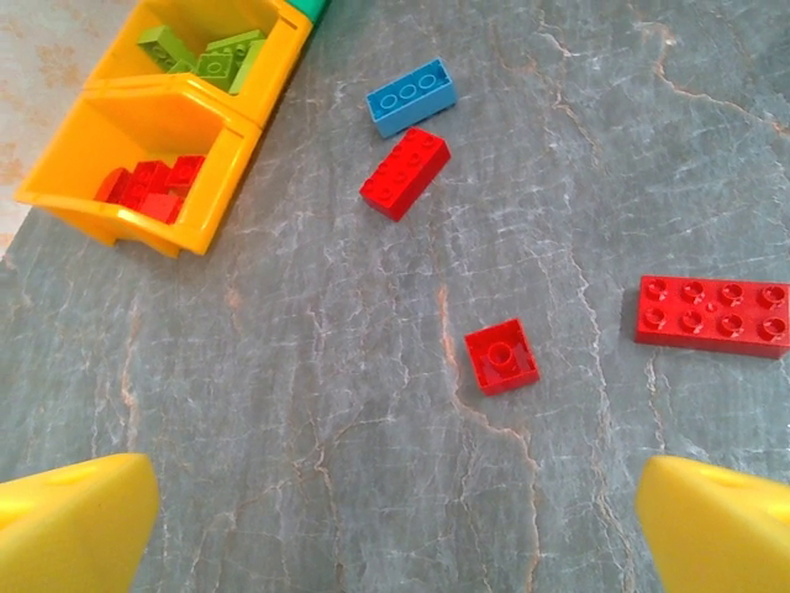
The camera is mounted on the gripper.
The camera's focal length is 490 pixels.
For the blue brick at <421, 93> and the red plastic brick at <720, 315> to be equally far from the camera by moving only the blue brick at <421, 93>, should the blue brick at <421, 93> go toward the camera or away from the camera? toward the camera
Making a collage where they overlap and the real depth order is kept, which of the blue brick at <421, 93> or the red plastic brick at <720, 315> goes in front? the red plastic brick
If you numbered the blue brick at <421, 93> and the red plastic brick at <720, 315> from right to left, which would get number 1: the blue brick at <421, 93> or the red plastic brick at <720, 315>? the red plastic brick
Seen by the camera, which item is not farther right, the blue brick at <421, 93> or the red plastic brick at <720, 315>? the blue brick
